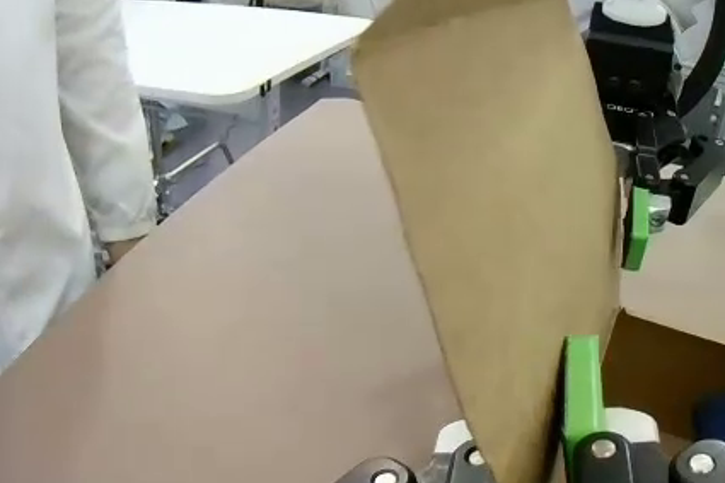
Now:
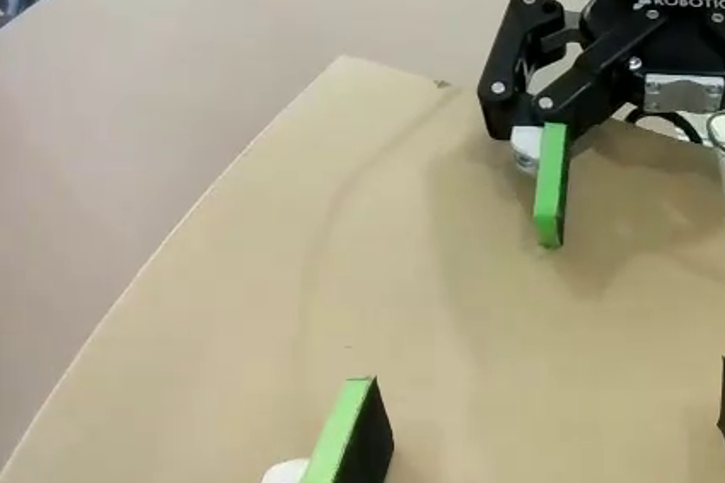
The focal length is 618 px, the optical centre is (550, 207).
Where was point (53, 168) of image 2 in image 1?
[294, 366]
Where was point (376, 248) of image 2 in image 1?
hidden
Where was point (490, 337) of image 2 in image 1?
out of view
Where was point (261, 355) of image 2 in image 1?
out of view
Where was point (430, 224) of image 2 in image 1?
hidden
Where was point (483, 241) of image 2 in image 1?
out of view
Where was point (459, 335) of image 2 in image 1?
out of view
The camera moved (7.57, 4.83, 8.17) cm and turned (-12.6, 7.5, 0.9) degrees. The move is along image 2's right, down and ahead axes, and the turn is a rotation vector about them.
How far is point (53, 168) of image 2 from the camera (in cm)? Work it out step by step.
In image 1: (294, 366)
Lens distortion: too large to triangulate
Depth by eye ≈ 27.6 cm
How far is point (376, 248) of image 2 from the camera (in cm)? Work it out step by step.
In image 1: hidden, so can't triangulate
Depth by eye ≈ 19.3 cm
